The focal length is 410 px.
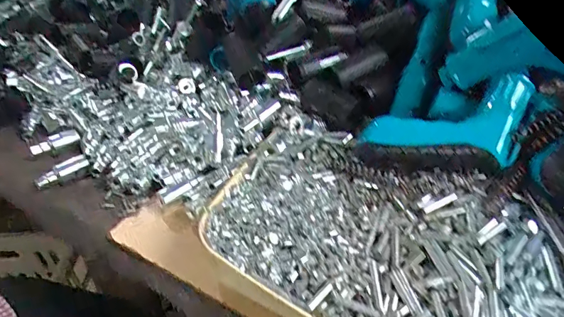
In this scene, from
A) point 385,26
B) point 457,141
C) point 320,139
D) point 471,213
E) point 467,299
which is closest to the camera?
point 467,299

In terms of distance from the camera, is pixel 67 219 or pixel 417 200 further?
pixel 67 219

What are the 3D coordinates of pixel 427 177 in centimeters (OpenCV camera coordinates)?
(11.3, 1.5, 32.0)

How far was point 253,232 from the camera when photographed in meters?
0.31

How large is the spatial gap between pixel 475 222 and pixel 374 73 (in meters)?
0.21

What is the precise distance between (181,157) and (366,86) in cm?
20.6

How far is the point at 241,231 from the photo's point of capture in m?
0.31

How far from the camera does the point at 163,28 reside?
2.323ft

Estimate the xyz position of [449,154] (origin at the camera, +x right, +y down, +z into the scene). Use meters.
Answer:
(0.131, -0.003, 0.325)

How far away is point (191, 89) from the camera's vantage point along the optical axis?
0.54 metres

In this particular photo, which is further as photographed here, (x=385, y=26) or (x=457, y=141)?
(x=385, y=26)

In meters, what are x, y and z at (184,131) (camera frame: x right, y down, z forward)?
(-0.106, -0.029, 0.451)

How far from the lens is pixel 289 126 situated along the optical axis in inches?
16.29

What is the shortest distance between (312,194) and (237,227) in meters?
0.07

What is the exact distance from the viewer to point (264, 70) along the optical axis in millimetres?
511

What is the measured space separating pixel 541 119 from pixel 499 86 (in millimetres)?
42

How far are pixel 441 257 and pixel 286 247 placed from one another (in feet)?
0.34

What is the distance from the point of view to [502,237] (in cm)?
27.6

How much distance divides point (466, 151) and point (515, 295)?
0.12 metres

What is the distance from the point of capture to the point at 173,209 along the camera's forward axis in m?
0.40

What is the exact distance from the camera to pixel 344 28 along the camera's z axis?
507 mm

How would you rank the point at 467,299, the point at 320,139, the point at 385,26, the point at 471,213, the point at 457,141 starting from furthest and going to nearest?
the point at 385,26 > the point at 320,139 > the point at 457,141 > the point at 471,213 > the point at 467,299
